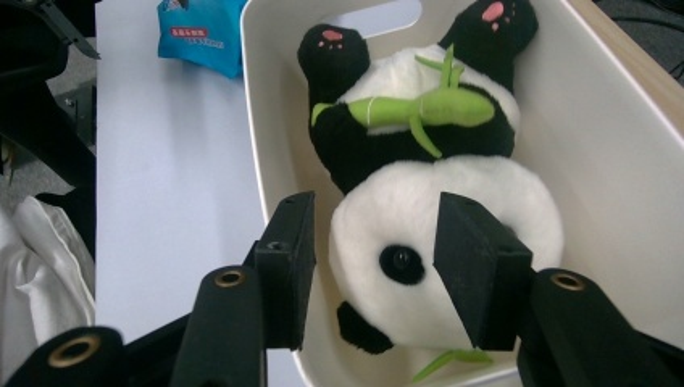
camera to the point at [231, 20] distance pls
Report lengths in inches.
The camera is separated from the point at [231, 20] by 13.9 in.
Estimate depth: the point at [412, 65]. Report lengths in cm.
The estimated depth of the point at [412, 65] from the camera is 21.1 cm.
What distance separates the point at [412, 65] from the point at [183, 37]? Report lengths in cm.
Measured in 3D, the distance from the point at [412, 65] to the point at [183, 37] is 28.4 cm.
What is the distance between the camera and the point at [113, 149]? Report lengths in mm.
Looking through the camera, the point at [113, 149] is about 379 mm away.
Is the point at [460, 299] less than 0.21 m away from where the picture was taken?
yep
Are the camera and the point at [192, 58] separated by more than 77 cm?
nope
